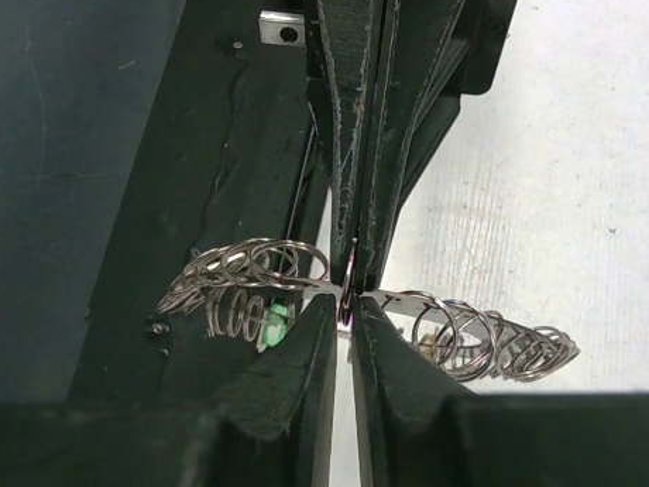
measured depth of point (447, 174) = 17 inches
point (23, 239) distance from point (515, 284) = 15 inches
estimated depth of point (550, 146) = 17 inches
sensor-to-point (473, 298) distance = 16 inches
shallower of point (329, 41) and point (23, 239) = point (329, 41)
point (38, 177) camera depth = 18 inches
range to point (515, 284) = 16 inches
